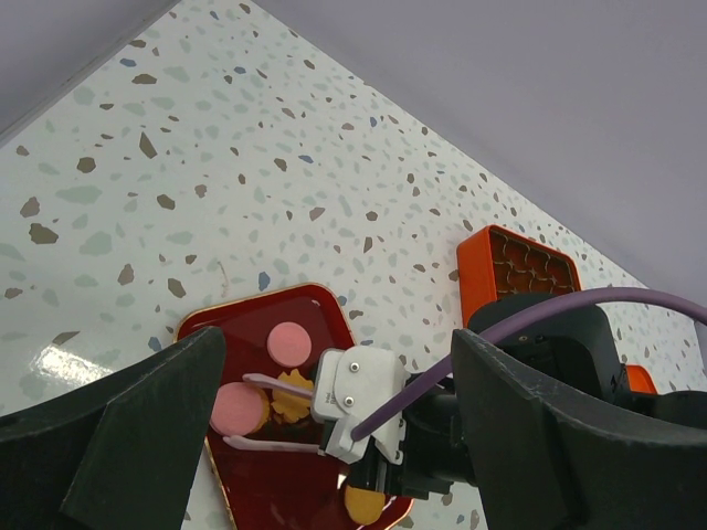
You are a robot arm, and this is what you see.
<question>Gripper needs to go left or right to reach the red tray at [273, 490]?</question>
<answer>Left.</answer>
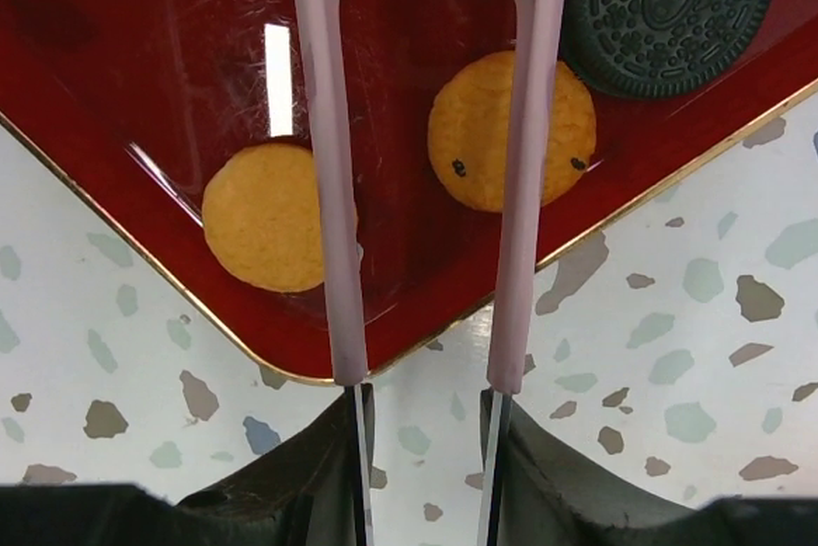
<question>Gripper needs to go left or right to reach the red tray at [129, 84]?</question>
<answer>Left.</answer>
